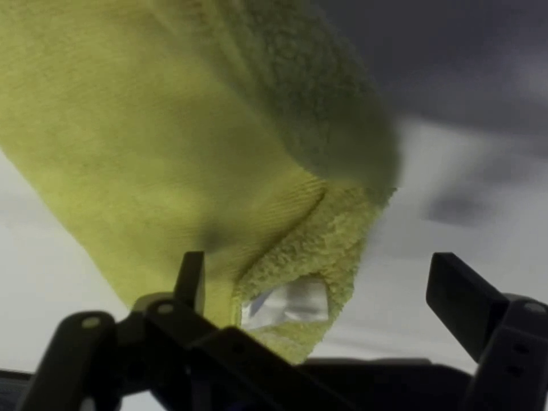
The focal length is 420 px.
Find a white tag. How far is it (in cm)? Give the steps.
Position in the image: (291, 302)
Edges: (242, 308), (327, 297)
Span in pixels = √((327 - 242)² + (308 - 297)²) = 86 px
Physical span ≈ 3.5 cm
Depth = focal length · physical span / span in pixels = 420 · 3.5 / 86 = 17.1 cm
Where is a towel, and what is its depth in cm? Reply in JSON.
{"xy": [112, 142], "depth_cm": 15.5}
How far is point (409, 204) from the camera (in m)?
0.176
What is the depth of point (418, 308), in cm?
22.3
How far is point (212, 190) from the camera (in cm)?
16.0
